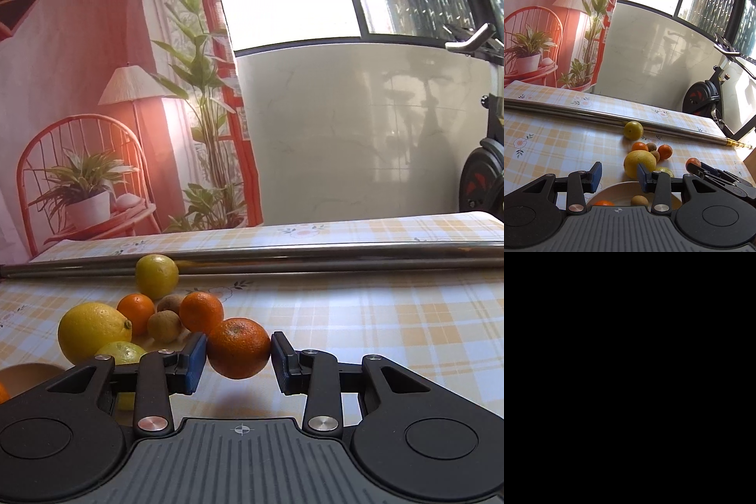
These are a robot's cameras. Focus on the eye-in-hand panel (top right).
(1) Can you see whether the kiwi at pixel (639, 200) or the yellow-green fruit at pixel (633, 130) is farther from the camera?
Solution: The yellow-green fruit
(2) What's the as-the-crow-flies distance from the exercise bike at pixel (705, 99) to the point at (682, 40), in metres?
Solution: 0.639 metres
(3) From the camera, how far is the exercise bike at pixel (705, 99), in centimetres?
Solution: 116.6 centimetres
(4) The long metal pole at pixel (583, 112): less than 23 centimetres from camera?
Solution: No
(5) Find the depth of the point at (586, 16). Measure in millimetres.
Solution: 684 millimetres
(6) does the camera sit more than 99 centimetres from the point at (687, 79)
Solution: Yes
